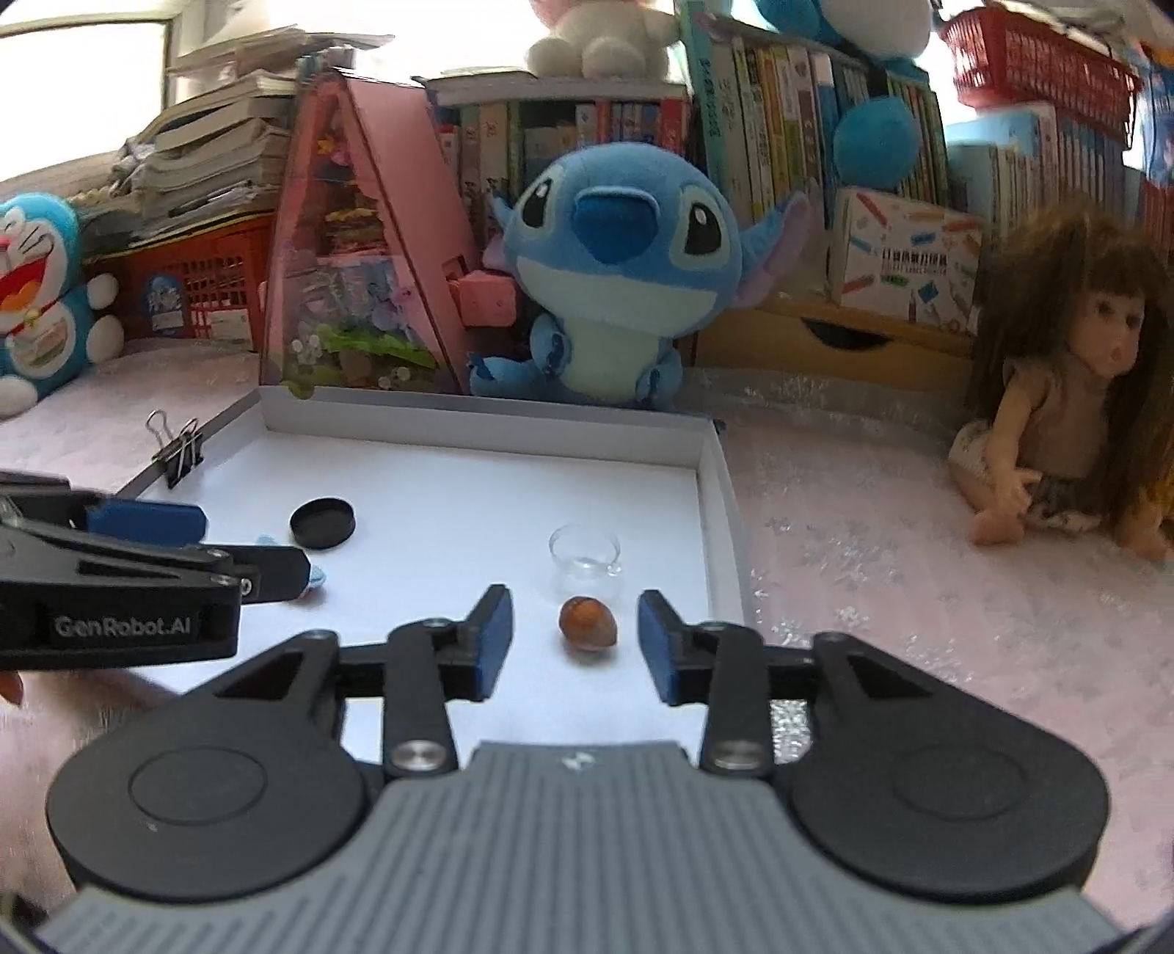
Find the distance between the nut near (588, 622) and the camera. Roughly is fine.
20 centimeters
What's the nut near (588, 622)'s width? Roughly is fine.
2 centimeters
